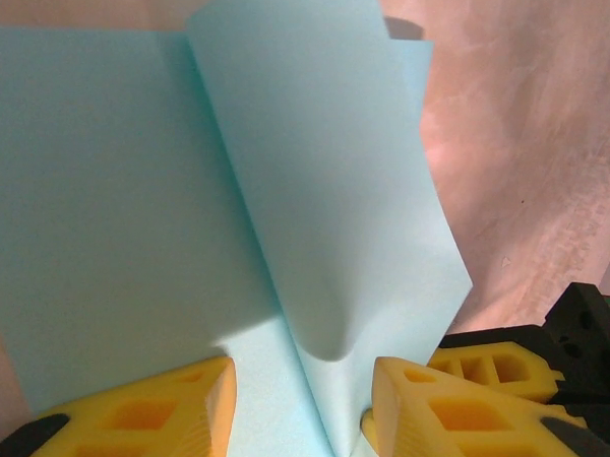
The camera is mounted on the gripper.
- camera range to the spot at <76, 243>: 6.0 cm.
- distance from camera to the spot at <344, 48>: 7.7 cm.
- the spot at <327, 157> depth: 8.3 cm.
- depth at the spot at <478, 428>: 7.2 cm.
- farther of the spot at <487, 187> and the spot at <545, 278>: The spot at <545, 278>.
